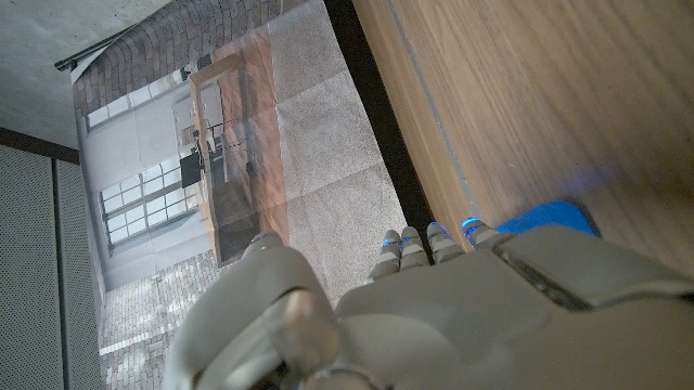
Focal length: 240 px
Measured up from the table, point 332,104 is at 13.2cm.
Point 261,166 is 33.6cm above the table.
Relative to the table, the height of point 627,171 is 0.0cm.
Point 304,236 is 27.4cm above the table.
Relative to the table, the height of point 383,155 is 5.6cm.
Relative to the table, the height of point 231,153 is 40.4cm.
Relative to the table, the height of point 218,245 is 48.2cm.
